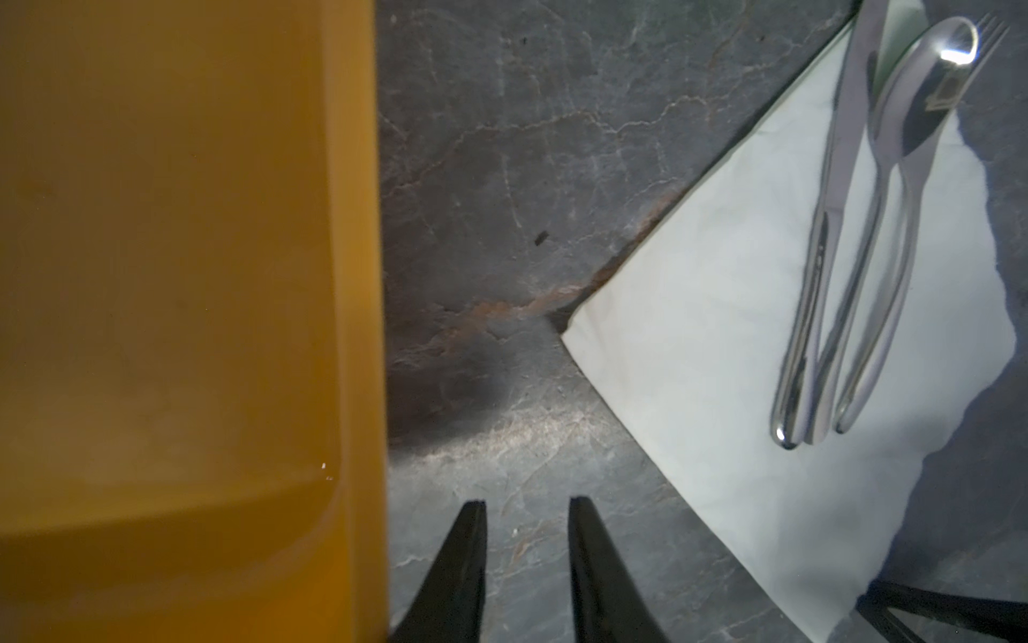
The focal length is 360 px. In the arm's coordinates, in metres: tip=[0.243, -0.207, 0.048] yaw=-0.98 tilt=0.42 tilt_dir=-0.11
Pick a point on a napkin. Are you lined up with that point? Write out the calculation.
Napkin: pixel (676, 340)
Going straight down, the gripper lands at: (487, 451)
Offset right in the picture ≈ 0.074 m
Offset up in the picture ≈ 0.035 m
Picture right, in the arm's axes = (cos(yaw), sin(yaw)) = (cos(-0.98), sin(-0.98)) = (0.557, -0.830)
Picture up, in the arm's axes = (-sin(yaw), cos(yaw)) = (0.830, 0.557)
Move = offset right · picture right + offset up · picture up = 0.074 · (0.557, -0.830) + 0.035 · (0.830, 0.557) = (0.070, -0.042) m
Goal = tip + move = (0.243, -0.207) + (0.070, -0.042) = (0.313, -0.249) m
Distance to move = √(0.070² + (-0.042)²) = 0.082 m
Lined up (within 0.02 m)? 0.082 ≥ 0.02, so no
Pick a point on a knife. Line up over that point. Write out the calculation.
Knife: pixel (790, 413)
Going straight down, the gripper lands at: (487, 451)
Offset right in the picture ≈ 0.136 m
Offset up in the picture ≈ 0.000 m
Picture right, in the arm's axes = (cos(yaw), sin(yaw)) = (cos(-0.98), sin(-0.98)) = (0.557, -0.830)
Picture up, in the arm's axes = (-sin(yaw), cos(yaw)) = (0.830, 0.557)
Move = offset right · picture right + offset up · picture up = 0.136 · (0.557, -0.830) + 0.000 · (0.830, 0.557) = (0.076, -0.113) m
Goal = tip + move = (0.243, -0.207) + (0.076, -0.113) = (0.319, -0.320) m
Distance to move = √(0.076² + (-0.113)²) = 0.136 m
Lined up to begin with (within 0.02 m)? 0.136 ≥ 0.02, so no
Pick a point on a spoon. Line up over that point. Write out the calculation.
Spoon: pixel (929, 79)
Going straight down, the gripper lands at: (487, 451)
Offset right in the picture ≈ 0.167 m
Offset up in the picture ≈ 0.127 m
Picture right, in the arm's axes = (cos(yaw), sin(yaw)) = (cos(-0.98), sin(-0.98)) = (0.557, -0.830)
Picture up, in the arm's axes = (-sin(yaw), cos(yaw)) = (0.830, 0.557)
Move = offset right · picture right + offset up · picture up = 0.167 · (0.557, -0.830) + 0.127 · (0.830, 0.557) = (0.198, -0.068) m
Goal = tip + move = (0.243, -0.207) + (0.198, -0.068) = (0.441, -0.275) m
Distance to move = √(0.198² + (-0.068)²) = 0.209 m
Lined up to begin with (within 0.02 m)? 0.209 ≥ 0.02, so no
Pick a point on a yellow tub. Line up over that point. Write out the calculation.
Yellow tub: pixel (194, 425)
Going straight down, the gripper lands at: (487, 451)
Offset right in the picture ≈ -0.084 m
Offset up in the picture ≈ 0.020 m
Picture right, in the arm's axes = (cos(yaw), sin(yaw)) = (cos(-0.98), sin(-0.98)) = (0.557, -0.830)
Picture up, in the arm's axes = (-sin(yaw), cos(yaw)) = (0.830, 0.557)
Move = offset right · picture right + offset up · picture up = -0.084 · (0.557, -0.830) + 0.020 · (0.830, 0.557) = (-0.030, 0.081) m
Goal = tip + move = (0.243, -0.207) + (-0.030, 0.081) = (0.213, -0.126) m
Distance to move = √((-0.030)² + 0.081²) = 0.086 m
Lined up to begin with (within 0.02 m)? 0.086 ≥ 0.02, so no
